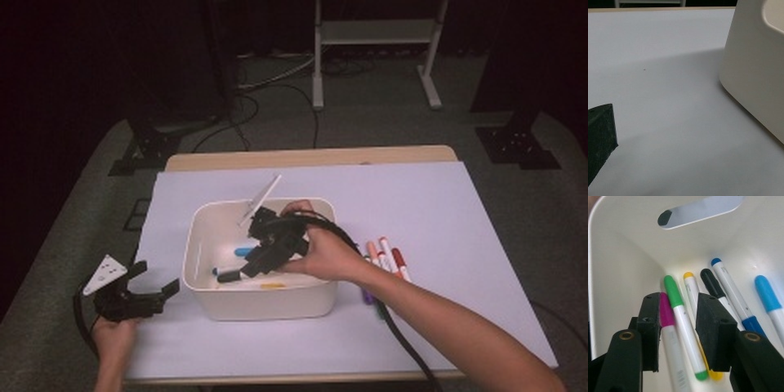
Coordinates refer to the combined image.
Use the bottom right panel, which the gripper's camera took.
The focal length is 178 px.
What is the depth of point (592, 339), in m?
0.089
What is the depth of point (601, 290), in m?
0.115
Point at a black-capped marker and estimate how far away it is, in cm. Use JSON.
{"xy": [710, 288], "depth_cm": 22.6}
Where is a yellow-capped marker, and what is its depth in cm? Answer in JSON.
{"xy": [690, 288], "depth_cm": 23.7}
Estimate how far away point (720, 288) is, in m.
0.223
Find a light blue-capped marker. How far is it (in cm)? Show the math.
Position in the image: (770, 297)
Edge pixels: (757, 276), (774, 309)
Size in pixels = sqrt((774 - 757)**2 + (309 - 276)**2) = 37 px
Real size ~ 4.5 cm
Distance from the camera = focal length * real size / size in pixels = 178 * 4.5 / 37 = 21.6 cm
